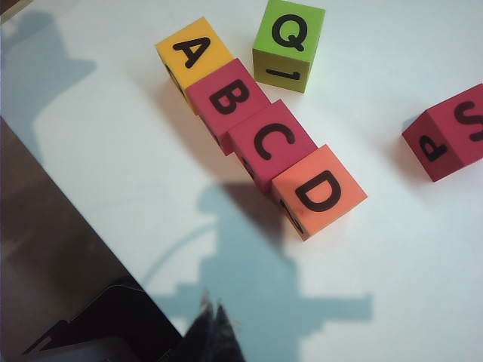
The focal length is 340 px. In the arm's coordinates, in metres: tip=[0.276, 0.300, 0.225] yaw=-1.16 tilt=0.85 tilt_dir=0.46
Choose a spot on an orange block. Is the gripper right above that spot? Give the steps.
Orange block: at (315, 191)
Spot straight below the gripper: (248, 295)
Gap right in the picture ~ 0.050 m
Gap up in the picture ~ 0.074 m
Picture right, in the arm's axes = (cos(yaw), sin(yaw)) = (cos(-1.16), sin(-1.16)) = (0.399, -0.917)
Picture up, in the arm's axes = (-sin(yaw), cos(yaw)) = (0.917, 0.399)
Move = gap right * picture right + gap up * picture up = 0.050 * (0.399, -0.917) + 0.074 * (0.917, 0.399) = (0.088, -0.016) m
New position = tip + move = (0.276, 0.300) + (0.088, -0.016) = (0.364, 0.284) m
Distance to move = sqrt(0.088**2 + (-0.016)**2) = 0.089 m
Lined up (within 0.02 m)? 0.089 >= 0.02, so no
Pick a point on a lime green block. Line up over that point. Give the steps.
Lime green block: at (290, 26)
Spot straight below the gripper: (248, 295)
Gap right in the picture ~ 0.033 m
Gap up in the picture ~ 0.213 m
Picture right, in the arm's axes = (cos(yaw), sin(yaw)) = (cos(-1.16), sin(-1.16)) = (0.399, -0.917)
Picture up, in the arm's axes = (-sin(yaw), cos(yaw)) = (0.917, 0.399)
Move = gap right * picture right + gap up * picture up = 0.033 * (0.399, -0.917) + 0.213 * (0.917, 0.399) = (0.208, 0.055) m
New position = tip + move = (0.276, 0.300) + (0.208, 0.055) = (0.484, 0.355) m
Distance to move = sqrt(0.208**2 + 0.055**2) = 0.215 m
Lined up to begin with (within 0.02 m)? 0.215 >= 0.02, so no
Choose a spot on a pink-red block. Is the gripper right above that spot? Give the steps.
Pink-red block: at (445, 137)
Spot straight below the gripper: (248, 295)
Gap right in the picture ~ 0.144 m
Gap up in the picture ~ 0.115 m
Picture right, in the arm's axes = (cos(yaw), sin(yaw)) = (cos(-1.16), sin(-1.16)) = (0.399, -0.917)
Picture up, in the arm's axes = (-sin(yaw), cos(yaw)) = (0.917, 0.399)
Move = gap right * picture right + gap up * picture up = 0.144 * (0.399, -0.917) + 0.115 * (0.917, 0.399) = (0.163, -0.086) m
New position = tip + move = (0.276, 0.300) + (0.163, -0.086) = (0.439, 0.214) m
Distance to move = sqrt(0.163**2 + (-0.086)**2) = 0.184 m
Lined up (within 0.02 m)? 0.184 >= 0.02, so no
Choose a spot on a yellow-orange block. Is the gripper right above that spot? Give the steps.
Yellow-orange block: at (193, 52)
Spot straight below the gripper: (248, 295)
Gap right in the picture ~ -0.047 m
Gap up in the picture ~ 0.191 m
Picture right, in the arm's axes = (cos(yaw), sin(yaw)) = (cos(-1.16), sin(-1.16)) = (0.399, -0.917)
Picture up, in the arm's axes = (-sin(yaw), cos(yaw)) = (0.917, 0.399)
Move = gap right * picture right + gap up * picture up = -0.047 * (0.399, -0.917) + 0.191 * (0.917, 0.399) = (0.156, 0.119) m
New position = tip + move = (0.276, 0.300) + (0.156, 0.119) = (0.432, 0.419) m
Distance to move = sqrt(0.156**2 + 0.119**2) = 0.196 m
Lined up (within 0.02 m)? 0.196 >= 0.02, so no
